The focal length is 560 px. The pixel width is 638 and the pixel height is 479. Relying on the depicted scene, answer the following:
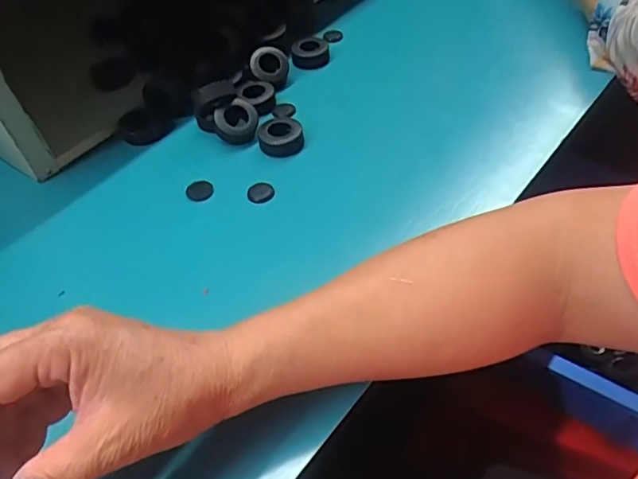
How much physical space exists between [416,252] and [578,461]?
15.18 inches

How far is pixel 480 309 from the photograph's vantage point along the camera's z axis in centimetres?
28.4

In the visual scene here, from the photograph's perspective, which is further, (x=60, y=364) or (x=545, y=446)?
(x=545, y=446)

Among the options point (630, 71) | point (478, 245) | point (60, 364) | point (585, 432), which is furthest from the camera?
point (585, 432)

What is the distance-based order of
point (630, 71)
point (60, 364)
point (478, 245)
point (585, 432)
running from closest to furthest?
point (60, 364) < point (478, 245) < point (630, 71) < point (585, 432)

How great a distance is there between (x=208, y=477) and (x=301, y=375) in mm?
85

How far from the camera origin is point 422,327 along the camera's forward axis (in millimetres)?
286

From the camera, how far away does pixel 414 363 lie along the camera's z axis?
0.964ft

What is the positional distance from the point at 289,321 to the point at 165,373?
0.217 ft

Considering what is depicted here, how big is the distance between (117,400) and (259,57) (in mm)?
403

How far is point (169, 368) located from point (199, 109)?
32.0 centimetres

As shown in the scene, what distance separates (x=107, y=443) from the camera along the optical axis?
235mm

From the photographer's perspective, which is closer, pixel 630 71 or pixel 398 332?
pixel 398 332

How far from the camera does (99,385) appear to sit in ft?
0.79

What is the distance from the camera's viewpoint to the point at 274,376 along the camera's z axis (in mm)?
271

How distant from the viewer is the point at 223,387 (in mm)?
260

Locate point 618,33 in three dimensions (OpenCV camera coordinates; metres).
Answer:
(0.256, -0.176, 0.475)

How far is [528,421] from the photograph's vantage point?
55.7 cm

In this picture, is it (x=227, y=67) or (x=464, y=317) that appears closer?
(x=464, y=317)

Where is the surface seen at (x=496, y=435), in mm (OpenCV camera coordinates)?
(181, 201, 570)

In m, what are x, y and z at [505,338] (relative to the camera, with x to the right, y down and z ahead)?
(0.100, 0.053, 0.298)

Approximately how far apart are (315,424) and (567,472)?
374mm

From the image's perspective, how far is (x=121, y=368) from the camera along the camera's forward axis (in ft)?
0.80
